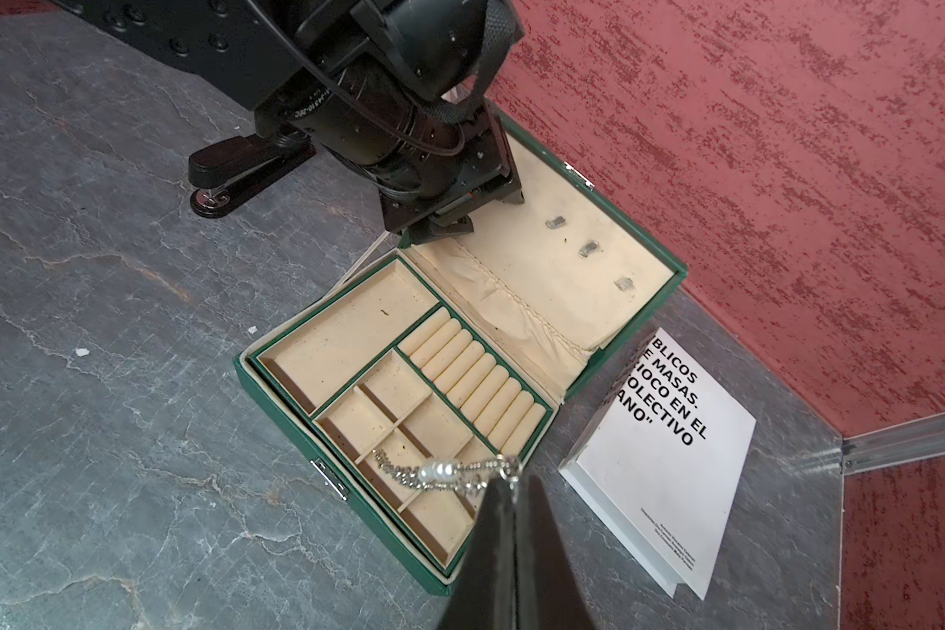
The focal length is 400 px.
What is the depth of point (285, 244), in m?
0.430
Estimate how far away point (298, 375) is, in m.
0.328
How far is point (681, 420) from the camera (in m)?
0.455
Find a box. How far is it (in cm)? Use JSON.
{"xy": [436, 358], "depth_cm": 37.1}
